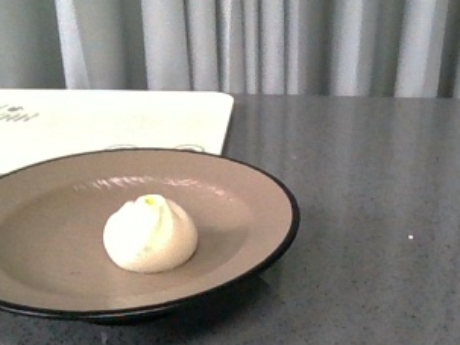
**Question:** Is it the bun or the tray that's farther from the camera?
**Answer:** the tray

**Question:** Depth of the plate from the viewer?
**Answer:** 39.4 centimeters

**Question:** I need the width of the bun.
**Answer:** 5.7 centimeters

